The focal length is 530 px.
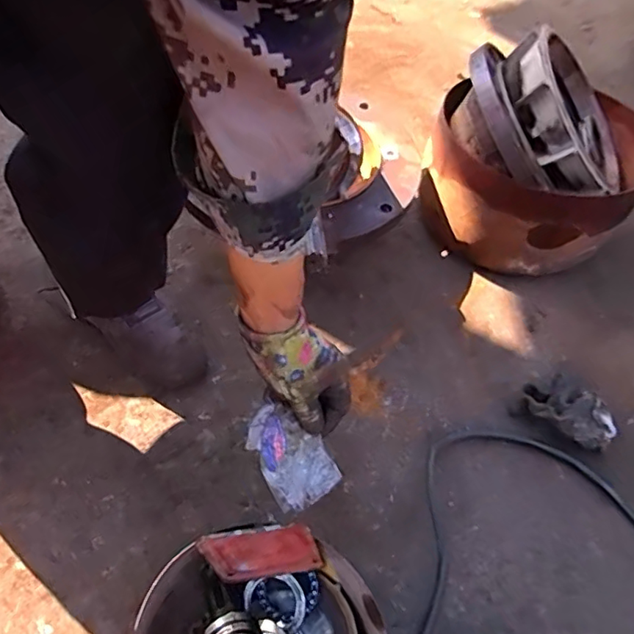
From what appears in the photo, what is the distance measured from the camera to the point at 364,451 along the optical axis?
669 millimetres

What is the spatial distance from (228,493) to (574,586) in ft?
1.29

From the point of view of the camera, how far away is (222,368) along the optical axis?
2.333 feet

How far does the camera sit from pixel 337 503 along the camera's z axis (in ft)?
2.04

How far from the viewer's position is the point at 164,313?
70.5cm

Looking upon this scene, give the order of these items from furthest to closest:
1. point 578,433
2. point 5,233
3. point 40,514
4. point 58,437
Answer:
point 5,233 > point 578,433 > point 58,437 > point 40,514

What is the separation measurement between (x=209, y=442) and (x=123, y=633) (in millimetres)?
229

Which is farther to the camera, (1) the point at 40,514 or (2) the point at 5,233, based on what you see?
(2) the point at 5,233

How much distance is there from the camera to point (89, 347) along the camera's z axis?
700mm

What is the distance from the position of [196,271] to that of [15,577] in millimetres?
492

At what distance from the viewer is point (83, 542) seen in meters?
0.54

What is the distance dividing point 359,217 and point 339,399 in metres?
0.32

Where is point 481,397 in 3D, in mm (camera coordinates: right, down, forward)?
(218, 115, 751)

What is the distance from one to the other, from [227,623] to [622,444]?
556 mm

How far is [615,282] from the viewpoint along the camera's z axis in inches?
37.21

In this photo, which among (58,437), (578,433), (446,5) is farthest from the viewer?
(446,5)

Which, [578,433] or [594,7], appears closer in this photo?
[578,433]

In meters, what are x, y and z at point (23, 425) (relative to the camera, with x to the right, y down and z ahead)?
(-0.371, 0.138, 0.621)

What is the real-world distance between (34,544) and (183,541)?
0.16 m

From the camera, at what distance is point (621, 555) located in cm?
62.8

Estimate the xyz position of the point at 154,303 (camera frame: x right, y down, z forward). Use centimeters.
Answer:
(-22.4, -1.6, 71.0)

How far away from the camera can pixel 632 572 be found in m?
0.62

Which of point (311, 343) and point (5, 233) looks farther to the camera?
point (5, 233)
